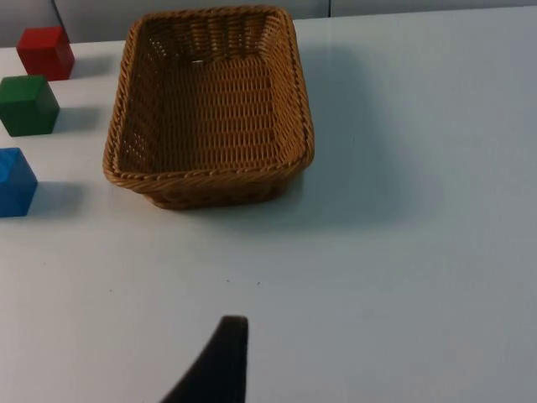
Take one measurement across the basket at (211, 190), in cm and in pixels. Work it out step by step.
Physical size ~ 19.5 cm
Opposite edges: (112, 115), (308, 100)
Apparent size = sqrt((308 - 112)**2 + (115 - 100)**2) = 197 px
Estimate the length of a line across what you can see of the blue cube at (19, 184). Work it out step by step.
Physical size ~ 6.8 cm
Opposite edges: (19, 148), (19, 216)
Apparent size = 216 - 148 = 68 px
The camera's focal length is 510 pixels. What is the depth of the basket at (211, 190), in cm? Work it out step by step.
Distance = focal length * physical size / apparent size = 510 * 19.5 / 197 = 50.5 cm
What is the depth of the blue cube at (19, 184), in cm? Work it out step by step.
Distance = focal length * physical size / apparent size = 510 * 6.8 / 68 = 51.0 cm
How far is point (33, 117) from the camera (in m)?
0.580
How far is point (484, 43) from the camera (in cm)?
67.6
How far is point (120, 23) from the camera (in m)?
0.778
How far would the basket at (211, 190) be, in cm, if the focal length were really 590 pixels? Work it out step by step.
Distance = focal length * physical size / apparent size = 590 * 19.5 / 197 = 58.4 cm
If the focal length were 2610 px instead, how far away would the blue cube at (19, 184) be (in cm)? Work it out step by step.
Distance = focal length * physical size / apparent size = 2610 * 6.8 / 68 = 261.0 cm
